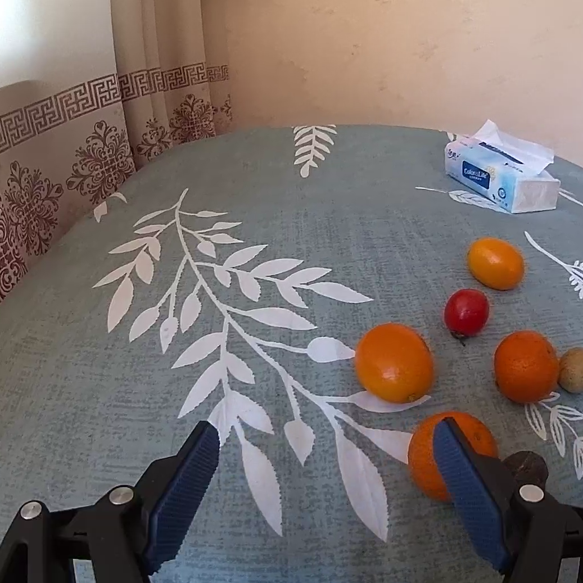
Input: From the camera's view, to catch the tissue pack before it topples sideways into the largest orange at <393, 361>, put the support on its left or right side?
Output: Left
Input: To slide the tissue pack away from the centre of the photo, which side of it should you push on, right or left?
Output: Left
Input: If one were laid flat on top of the other, which could end up completely hidden from above, the tissue pack or the red tomato at <465, 315>?
Output: The red tomato
Input: If the tissue pack were picked up and set down right beside the red tomato at <465, 315>, would it have moved mostly toward the camera or away from the camera?
Output: Toward the camera
Input: To centre the largest orange at <393, 361> in the frame, would a right or left pan of the camera help?
Output: Right
Input: If a claw at its widest opening fit the red tomato at <465, 315> with no room to spare, could it pick up the tissue pack?
Output: No
